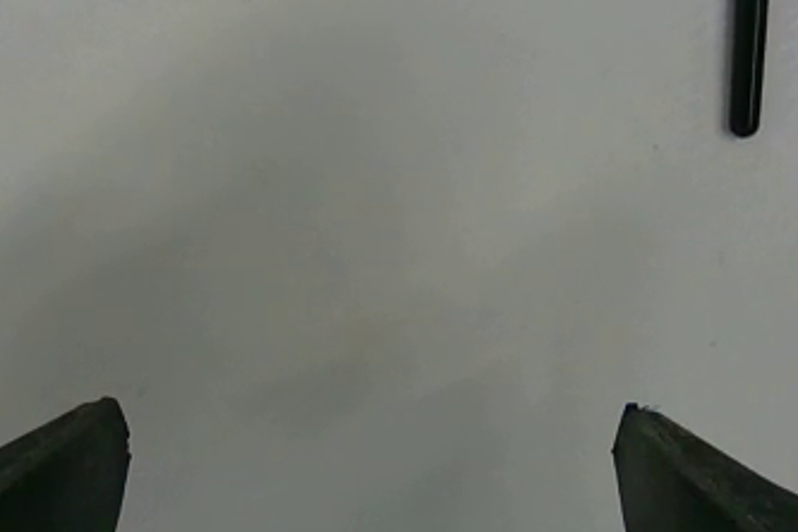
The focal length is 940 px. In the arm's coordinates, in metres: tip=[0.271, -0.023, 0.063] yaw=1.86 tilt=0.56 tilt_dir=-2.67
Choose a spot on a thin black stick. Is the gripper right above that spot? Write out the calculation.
Thin black stick: pixel (751, 1)
Spot straight below the gripper: (409, 307)
Error right in the picture ≈ 0.065 m
Error up in the picture ≈ 0.063 m
Picture right, in the arm's axes = (cos(yaw), sin(yaw)) = (cos(1.86), sin(1.86)) = (-0.285, 0.958)
Picture up, in the arm's axes = (-sin(yaw), cos(yaw)) = (-0.958, -0.285)
Move = error right · picture right + error up · picture up = 0.065 · (-0.285, 0.958) + 0.063 · (-0.958, -0.285) = (-0.079, 0.044) m
Goal = tip + move = (0.271, -0.023) + (-0.079, 0.044) = (0.192, 0.021) m
Distance to move = √((-0.079)² + 0.044²) = 0.090 m
Lined up (within 0.02 m)? 0.090 ≥ 0.02, so no
